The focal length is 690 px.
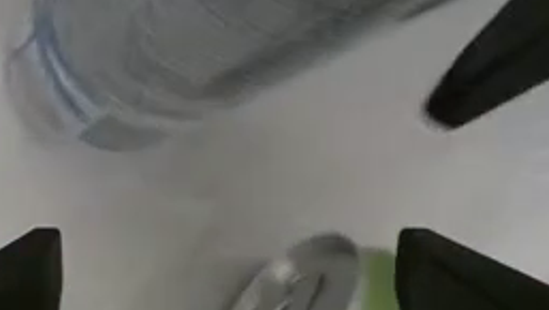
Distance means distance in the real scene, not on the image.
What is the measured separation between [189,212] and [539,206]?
0.153 metres

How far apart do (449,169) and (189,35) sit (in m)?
0.170

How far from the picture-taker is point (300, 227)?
0.758ft

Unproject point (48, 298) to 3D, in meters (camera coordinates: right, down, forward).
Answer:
(-0.031, 0.020, 0.091)

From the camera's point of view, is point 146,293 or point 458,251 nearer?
point 458,251

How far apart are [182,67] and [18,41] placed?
8.1 centimetres

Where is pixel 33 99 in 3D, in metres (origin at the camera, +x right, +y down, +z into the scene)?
(-0.068, -0.016, 0.186)

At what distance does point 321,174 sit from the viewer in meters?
0.239

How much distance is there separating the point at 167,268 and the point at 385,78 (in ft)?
0.364

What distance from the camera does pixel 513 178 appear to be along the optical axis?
28.8 cm

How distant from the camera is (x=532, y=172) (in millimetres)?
295

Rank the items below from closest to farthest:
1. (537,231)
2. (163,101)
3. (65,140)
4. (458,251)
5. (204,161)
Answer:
(458,251) → (163,101) → (65,140) → (204,161) → (537,231)

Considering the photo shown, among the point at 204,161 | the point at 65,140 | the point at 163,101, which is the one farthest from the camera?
the point at 204,161

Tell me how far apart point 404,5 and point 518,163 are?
203mm

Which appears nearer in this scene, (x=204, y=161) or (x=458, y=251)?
(x=458, y=251)

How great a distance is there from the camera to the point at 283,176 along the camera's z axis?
0.231 m

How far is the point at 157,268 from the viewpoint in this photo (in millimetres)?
202

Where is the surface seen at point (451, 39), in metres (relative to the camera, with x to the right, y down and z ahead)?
(0.068, -0.045, 0.284)

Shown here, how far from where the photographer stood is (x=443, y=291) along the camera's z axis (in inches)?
3.78

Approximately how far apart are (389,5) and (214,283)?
0.128 metres

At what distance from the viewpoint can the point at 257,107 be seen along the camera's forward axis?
0.230 meters

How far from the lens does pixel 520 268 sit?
0.282m

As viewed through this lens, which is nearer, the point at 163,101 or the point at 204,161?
the point at 163,101
